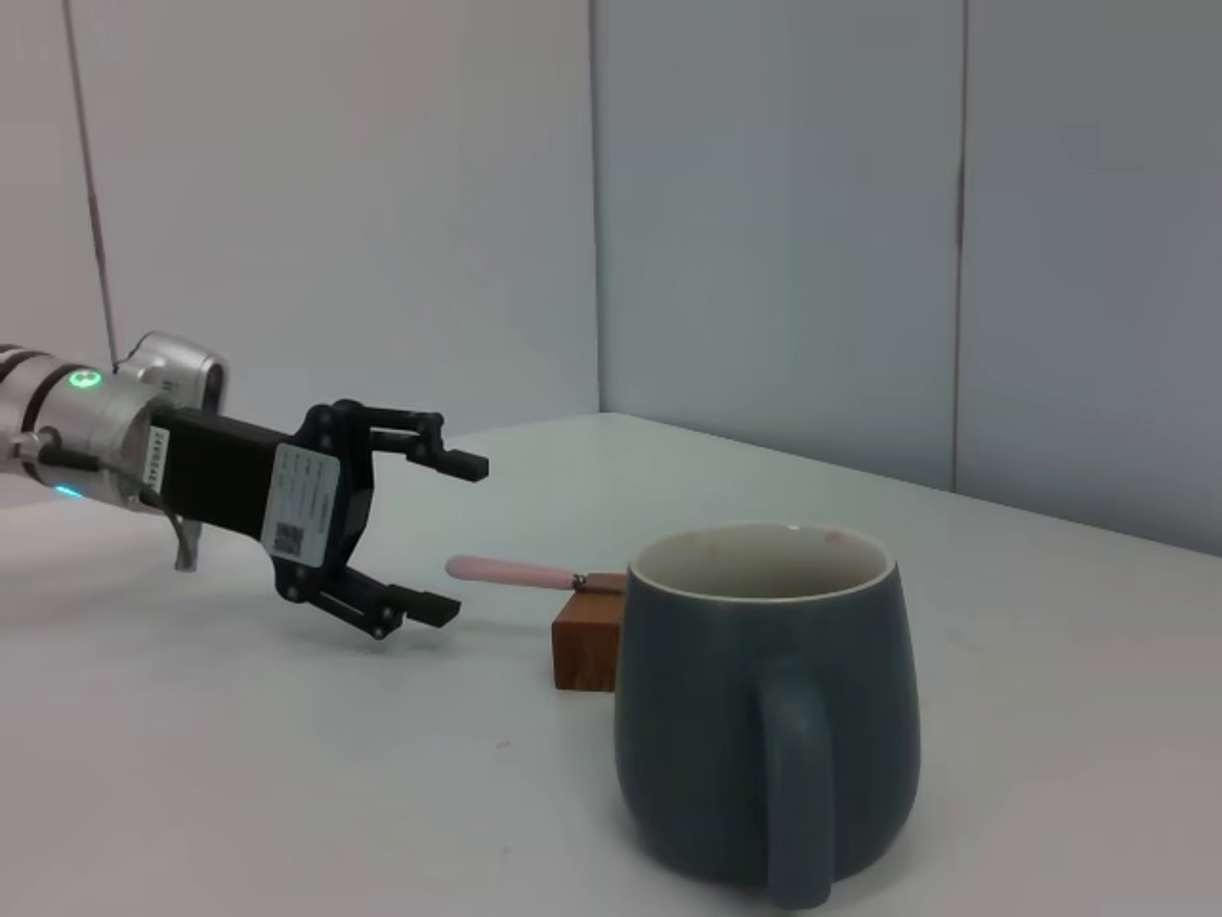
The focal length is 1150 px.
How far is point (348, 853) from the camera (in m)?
0.360
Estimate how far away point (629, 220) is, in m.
0.986
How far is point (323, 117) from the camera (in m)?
0.862
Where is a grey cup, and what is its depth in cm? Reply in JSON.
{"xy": [770, 725], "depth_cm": 28.9}
